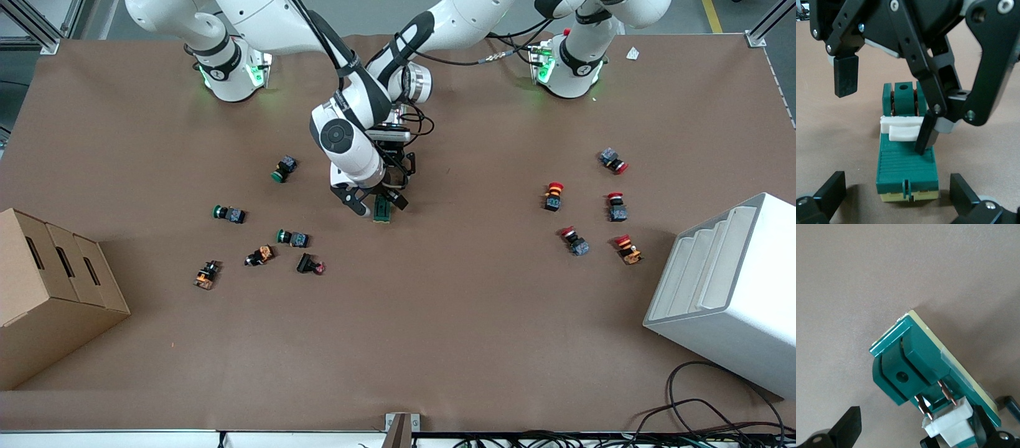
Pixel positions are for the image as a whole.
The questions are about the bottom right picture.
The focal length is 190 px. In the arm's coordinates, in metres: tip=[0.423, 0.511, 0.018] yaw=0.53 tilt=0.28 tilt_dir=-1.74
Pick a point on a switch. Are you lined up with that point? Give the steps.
Switch: at (917, 364)
Where the gripper would land: (921, 395)
Gap right in the picture ≈ 0.009 m, after correcting for the viewing angle (in raw pixels, the point is left of the landing spot)
Gap up in the picture ≈ 0.057 m
Picture right, in the arm's axes = (cos(yaw), sin(yaw)) = (cos(0.53), sin(0.53)) = (0.863, 0.506)
Picture up, in the arm's axes = (-sin(yaw), cos(yaw)) = (-0.506, 0.863)
Move = gap right · picture right + gap up · picture up = 0.009 · (0.863, 0.506) + 0.057 · (-0.506, 0.863) = (-0.021, 0.054) m
Target = tip + move = (0.423, 0.511) + (-0.021, 0.054) = (0.402, 0.565) m
Length of the move = √((-0.021)² + 0.054²) = 0.058 m
Lined up (within 0.02 m)? 0.058 ≥ 0.02, so no
